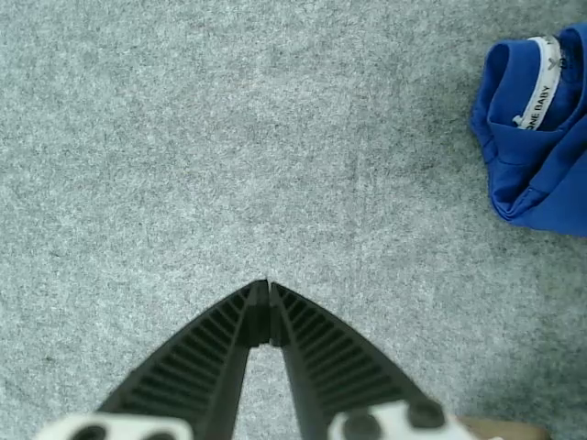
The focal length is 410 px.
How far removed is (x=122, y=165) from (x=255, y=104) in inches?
4.09

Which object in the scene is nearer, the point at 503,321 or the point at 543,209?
the point at 543,209

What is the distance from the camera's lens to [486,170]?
241 millimetres

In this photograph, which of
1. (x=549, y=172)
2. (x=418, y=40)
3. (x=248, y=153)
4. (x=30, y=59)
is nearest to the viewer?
(x=549, y=172)

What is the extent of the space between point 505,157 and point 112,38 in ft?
0.853

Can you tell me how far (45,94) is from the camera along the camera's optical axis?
29.7cm

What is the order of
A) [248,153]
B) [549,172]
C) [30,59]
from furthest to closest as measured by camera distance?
[30,59] > [248,153] > [549,172]

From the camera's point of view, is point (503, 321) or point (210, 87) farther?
point (210, 87)

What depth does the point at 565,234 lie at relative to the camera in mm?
236

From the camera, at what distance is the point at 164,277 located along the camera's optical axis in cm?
29.0

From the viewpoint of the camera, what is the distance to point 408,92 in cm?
24.5

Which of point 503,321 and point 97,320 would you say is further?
point 97,320

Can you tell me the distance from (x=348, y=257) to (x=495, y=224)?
0.088 meters

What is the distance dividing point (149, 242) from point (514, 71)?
24.3 centimetres

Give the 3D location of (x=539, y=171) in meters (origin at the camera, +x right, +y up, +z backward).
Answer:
(0.125, 0.025, -0.210)

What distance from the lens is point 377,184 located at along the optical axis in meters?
0.254

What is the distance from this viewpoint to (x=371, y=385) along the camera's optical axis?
85mm

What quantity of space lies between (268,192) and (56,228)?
0.163 meters

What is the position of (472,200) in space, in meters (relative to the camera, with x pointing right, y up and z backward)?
(0.106, 0.012, -0.244)

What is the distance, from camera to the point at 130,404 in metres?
0.081

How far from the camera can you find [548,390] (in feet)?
0.796

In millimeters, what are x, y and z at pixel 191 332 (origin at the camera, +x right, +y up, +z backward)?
(-25, -27, -102)

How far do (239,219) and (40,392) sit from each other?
213 millimetres
